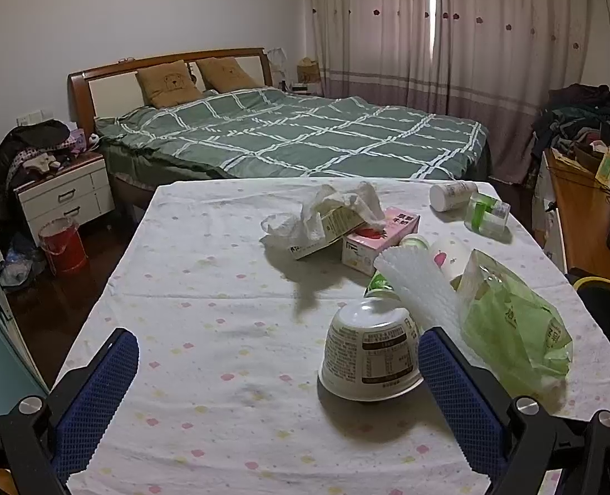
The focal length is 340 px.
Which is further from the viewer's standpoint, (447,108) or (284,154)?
(447,108)

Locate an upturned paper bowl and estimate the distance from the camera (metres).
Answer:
(369, 354), 0.237 metres

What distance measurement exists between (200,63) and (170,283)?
267.1cm

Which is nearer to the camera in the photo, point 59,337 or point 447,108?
point 59,337

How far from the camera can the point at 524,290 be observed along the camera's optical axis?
28.2 centimetres

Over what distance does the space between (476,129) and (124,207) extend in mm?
2330

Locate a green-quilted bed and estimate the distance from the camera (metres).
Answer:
(304, 139), 1.620 metres

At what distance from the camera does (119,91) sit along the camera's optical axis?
1.972m

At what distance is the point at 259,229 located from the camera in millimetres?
501

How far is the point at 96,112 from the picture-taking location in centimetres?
188.0

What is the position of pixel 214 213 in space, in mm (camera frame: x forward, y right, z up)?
(540, -146, 55)

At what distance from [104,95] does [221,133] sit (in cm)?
101.7

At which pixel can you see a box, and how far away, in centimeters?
(331,218), 40.0 centimeters

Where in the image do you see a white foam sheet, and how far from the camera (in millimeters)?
(416, 284), 268 millimeters

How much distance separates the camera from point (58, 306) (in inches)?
53.34

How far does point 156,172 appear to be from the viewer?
5.044ft

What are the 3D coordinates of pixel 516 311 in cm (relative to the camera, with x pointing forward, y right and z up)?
(26.2, 19.1, -5.7)

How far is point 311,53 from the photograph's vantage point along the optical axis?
3425 mm

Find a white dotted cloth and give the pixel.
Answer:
[220,407]

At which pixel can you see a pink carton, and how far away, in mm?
(378, 237), 411 mm

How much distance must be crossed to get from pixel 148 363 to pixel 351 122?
76.32 inches

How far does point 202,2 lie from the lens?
89.80 inches

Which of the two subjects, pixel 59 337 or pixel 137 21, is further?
pixel 137 21
